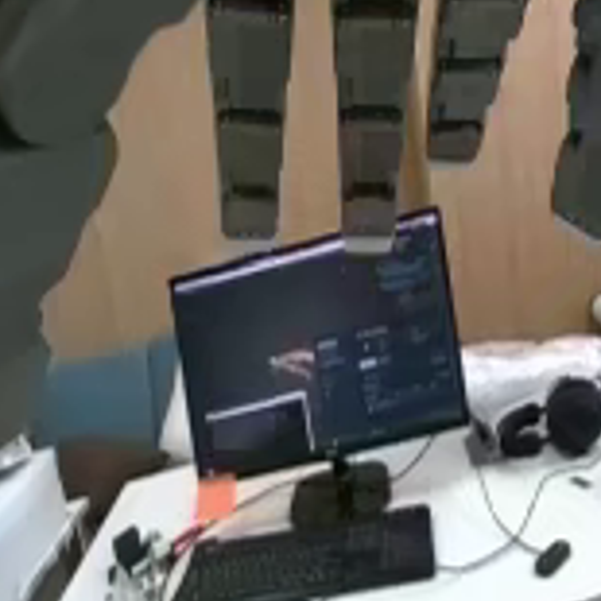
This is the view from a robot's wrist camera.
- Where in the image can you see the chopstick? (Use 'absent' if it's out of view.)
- absent
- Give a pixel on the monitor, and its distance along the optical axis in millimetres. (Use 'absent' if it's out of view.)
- (319, 358), 1030 millimeters
